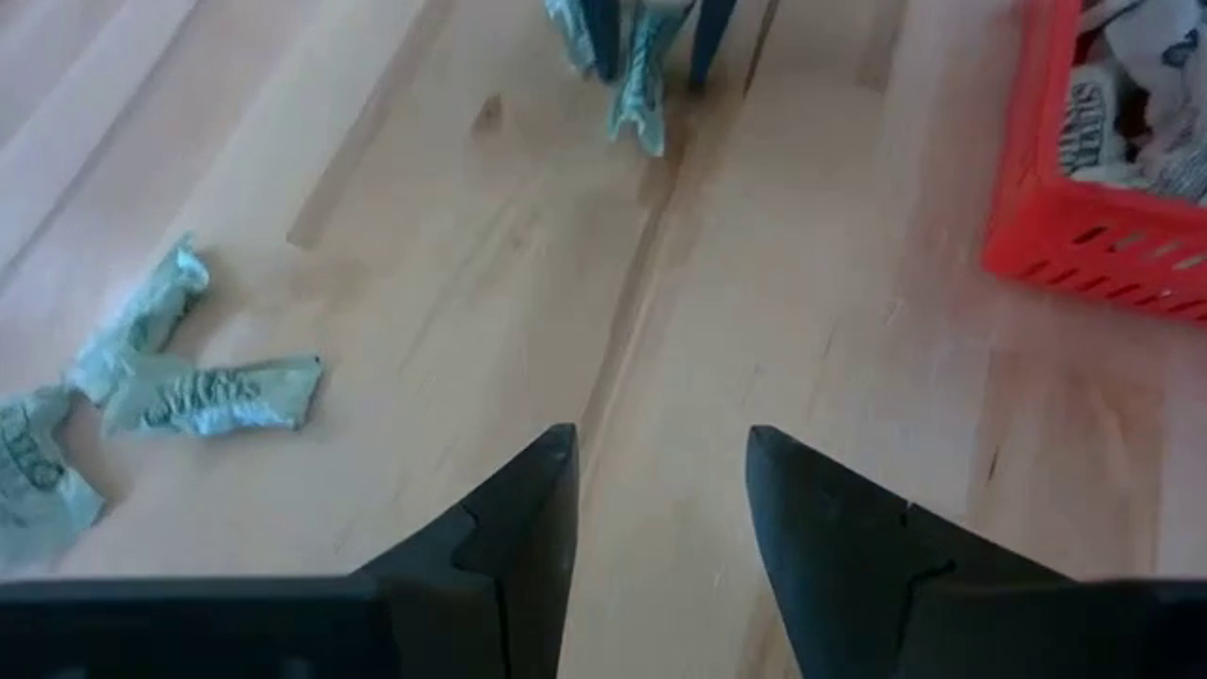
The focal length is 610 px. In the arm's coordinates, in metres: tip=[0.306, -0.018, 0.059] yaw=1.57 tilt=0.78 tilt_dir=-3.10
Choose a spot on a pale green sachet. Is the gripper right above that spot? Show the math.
Pale green sachet: at (136, 332)
Going straight down, the gripper lands at: (658, 508)
Error right in the picture ≈ -0.158 m
Error up in the picture ≈ 0.053 m
Picture right, in the arm's axes = (cos(yaw), sin(yaw)) = (cos(1.57), sin(1.57)) = (0.001, 1.000)
Picture up, in the arm's axes = (-sin(yaw), cos(yaw)) = (-1.000, 0.001)
Move = error right × picture right + error up × picture up = -0.158 × (0.001, 1.000) + 0.053 × (-1.000, 0.001) = (-0.053, -0.158) m
Target = tip + move = (0.306, -0.018) + (-0.053, -0.158) = (0.253, -0.176) m
Distance to move = √((-0.053)² + (-0.158)²) = 0.167 m
Lined up (within 0.02 m)? 0.167 ≥ 0.02, so no
